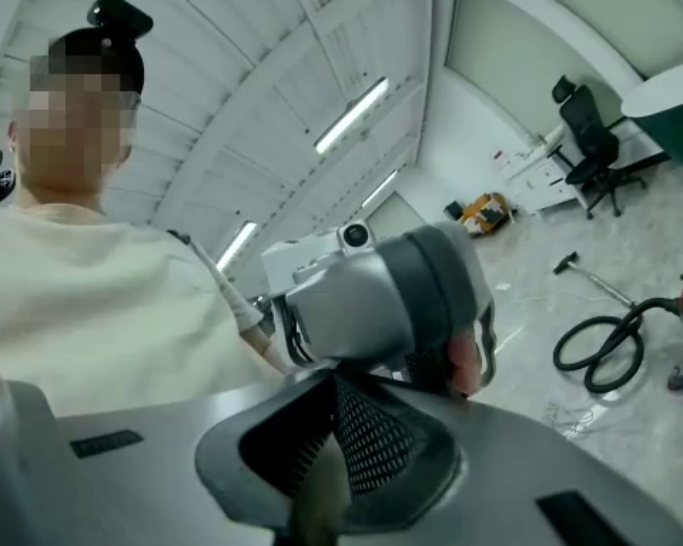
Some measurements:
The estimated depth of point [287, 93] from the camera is 170.2 cm.
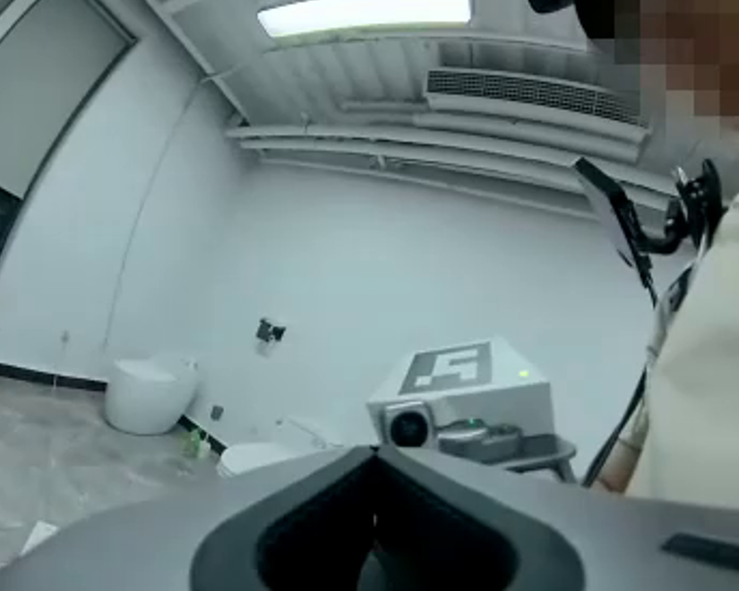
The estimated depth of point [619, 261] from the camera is 185.4 cm.
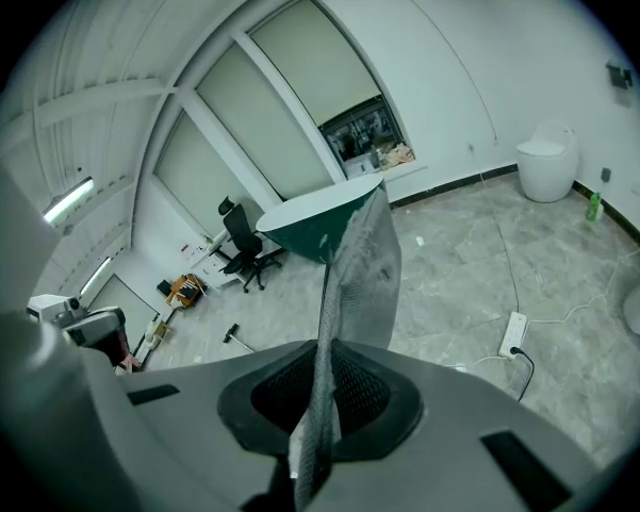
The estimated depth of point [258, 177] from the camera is 185.7 cm.
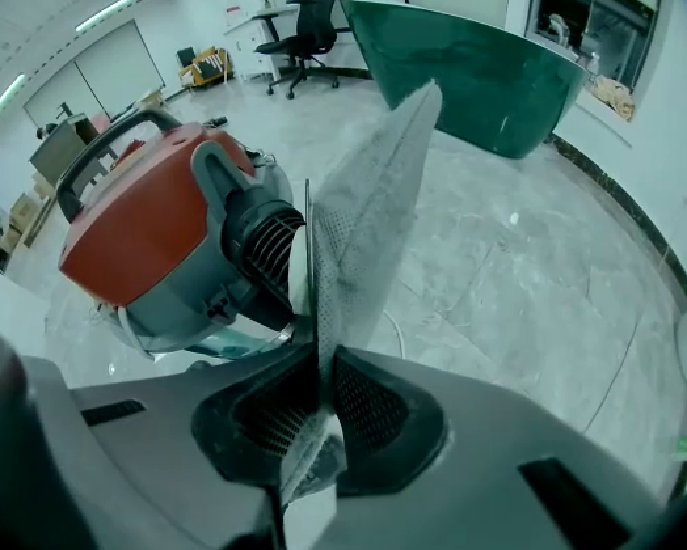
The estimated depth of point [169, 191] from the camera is 9.1 cm.
